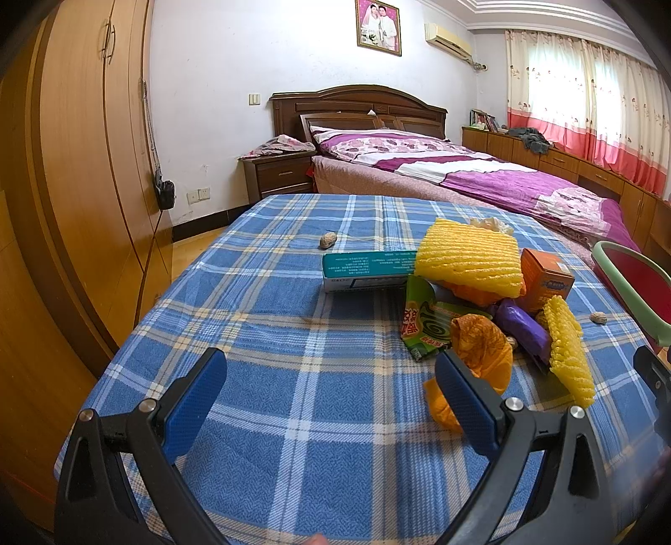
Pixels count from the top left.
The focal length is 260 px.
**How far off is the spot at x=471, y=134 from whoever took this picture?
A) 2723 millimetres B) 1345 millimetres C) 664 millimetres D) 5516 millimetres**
A

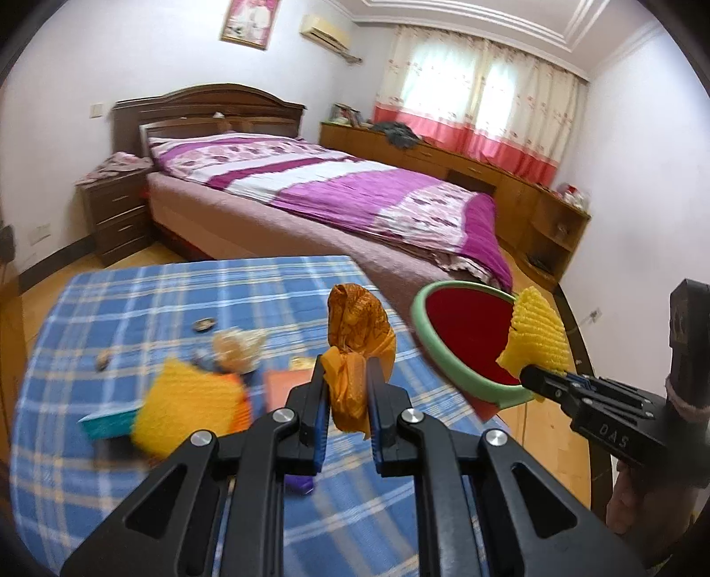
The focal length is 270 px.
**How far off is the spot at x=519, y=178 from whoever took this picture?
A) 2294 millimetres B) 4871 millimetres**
A

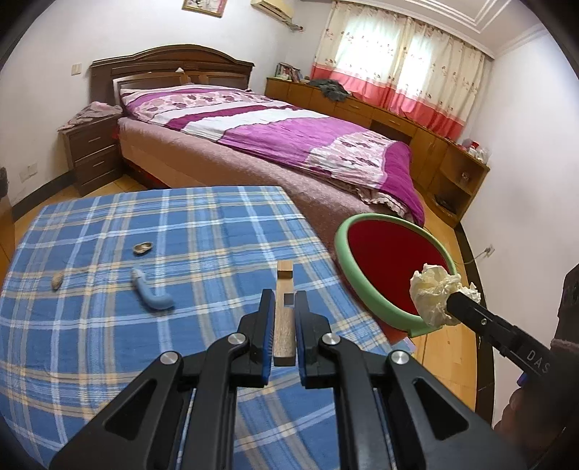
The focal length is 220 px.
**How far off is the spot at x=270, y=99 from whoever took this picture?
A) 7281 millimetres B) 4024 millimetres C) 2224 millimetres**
C

